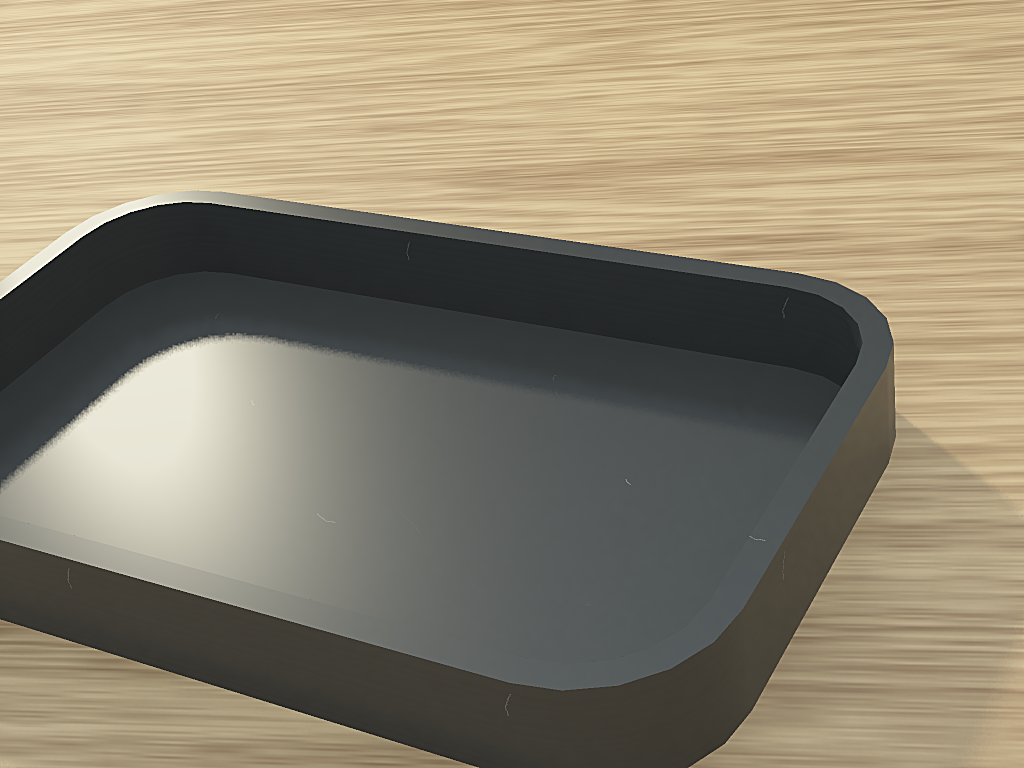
Q1. Tell me the distance from the viewpoint to the tray @ (x=433, y=470).
A1. about 39.3 centimetres

Q2. For this image, determine the depth of the surface at (x=484, y=697).
A2. about 30.7 centimetres

Q3. Which of the two, the surface at (x=279, y=430) or the surface at (x=394, y=48), is further from the camera?
A3. the surface at (x=394, y=48)

Q4. Work out how far the surface at (x=451, y=520) is from the camera's viewpoint.
A4. about 37.7 centimetres

